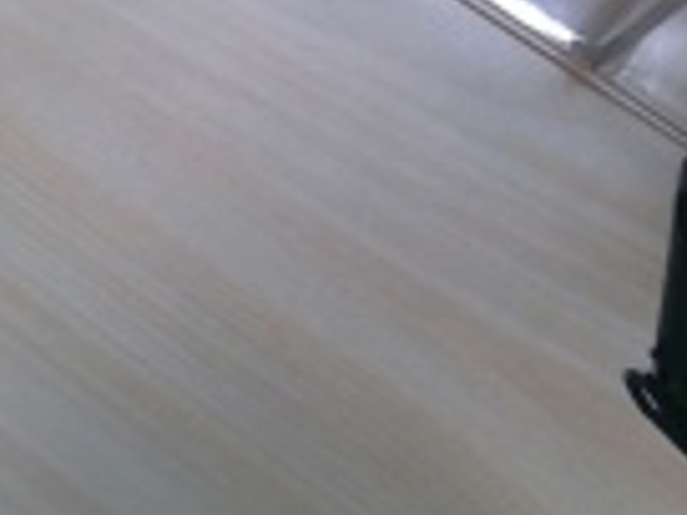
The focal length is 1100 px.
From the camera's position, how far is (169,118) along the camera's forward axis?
9.54 inches

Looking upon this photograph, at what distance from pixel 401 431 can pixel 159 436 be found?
0.053 m

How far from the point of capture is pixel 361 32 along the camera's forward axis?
240 millimetres

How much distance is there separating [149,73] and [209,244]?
41 millimetres

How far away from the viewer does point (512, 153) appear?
240 mm

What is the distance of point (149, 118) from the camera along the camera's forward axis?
0.243 meters

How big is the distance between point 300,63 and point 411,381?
0.073m

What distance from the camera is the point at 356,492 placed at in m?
0.243

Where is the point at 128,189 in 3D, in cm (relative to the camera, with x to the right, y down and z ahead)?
(-4.9, -1.5, 24.3)

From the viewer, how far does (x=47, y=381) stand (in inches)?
9.64

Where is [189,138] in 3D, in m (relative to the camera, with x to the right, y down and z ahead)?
(-0.035, -0.027, 0.242)

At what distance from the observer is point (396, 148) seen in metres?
0.241

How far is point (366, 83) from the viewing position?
9.46 inches

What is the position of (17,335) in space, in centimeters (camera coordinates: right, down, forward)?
(-7.4, 1.8, 24.5)

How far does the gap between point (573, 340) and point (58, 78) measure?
0.126 metres

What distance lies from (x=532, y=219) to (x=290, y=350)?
0.059 meters

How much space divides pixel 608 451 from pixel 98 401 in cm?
10.9

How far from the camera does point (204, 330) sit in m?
0.243
